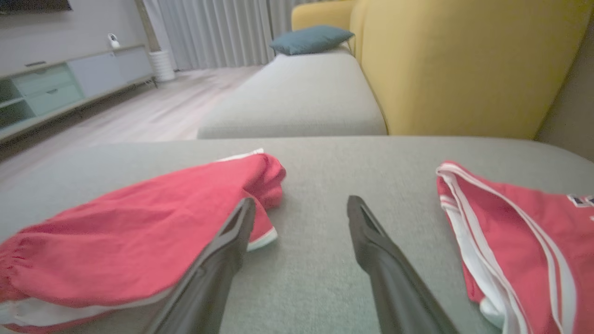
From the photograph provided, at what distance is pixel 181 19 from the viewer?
3.311 m

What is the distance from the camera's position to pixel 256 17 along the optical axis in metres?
3.188

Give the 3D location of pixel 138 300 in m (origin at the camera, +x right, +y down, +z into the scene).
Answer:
(-0.120, 0.087, 0.169)

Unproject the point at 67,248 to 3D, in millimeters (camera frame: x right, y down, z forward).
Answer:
(-194, 53, 184)

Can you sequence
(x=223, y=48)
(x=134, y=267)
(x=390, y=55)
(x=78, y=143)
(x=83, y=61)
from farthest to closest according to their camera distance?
(x=223, y=48) → (x=83, y=61) → (x=78, y=143) → (x=390, y=55) → (x=134, y=267)

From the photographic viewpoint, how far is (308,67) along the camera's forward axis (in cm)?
108.5

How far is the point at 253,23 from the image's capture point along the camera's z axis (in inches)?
127.37

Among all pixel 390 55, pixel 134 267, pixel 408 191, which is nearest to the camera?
pixel 134 267

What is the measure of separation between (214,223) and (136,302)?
81 mm

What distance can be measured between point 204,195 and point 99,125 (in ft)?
7.441

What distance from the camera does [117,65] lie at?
2.265 m

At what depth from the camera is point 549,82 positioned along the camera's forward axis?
42.4cm

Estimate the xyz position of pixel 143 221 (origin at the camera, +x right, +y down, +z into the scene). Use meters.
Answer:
(-0.159, 0.037, 0.232)

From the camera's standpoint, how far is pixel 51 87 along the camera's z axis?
1.682 metres

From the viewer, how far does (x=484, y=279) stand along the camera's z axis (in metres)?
0.173

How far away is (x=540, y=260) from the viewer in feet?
0.564

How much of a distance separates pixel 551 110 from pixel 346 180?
53.0cm

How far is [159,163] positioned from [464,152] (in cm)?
50.9

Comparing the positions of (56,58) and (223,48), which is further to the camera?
(223,48)

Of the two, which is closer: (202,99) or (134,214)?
(134,214)

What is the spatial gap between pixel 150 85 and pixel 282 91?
10.296 feet

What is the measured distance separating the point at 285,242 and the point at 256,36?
12.708 ft

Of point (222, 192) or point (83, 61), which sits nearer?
point (222, 192)
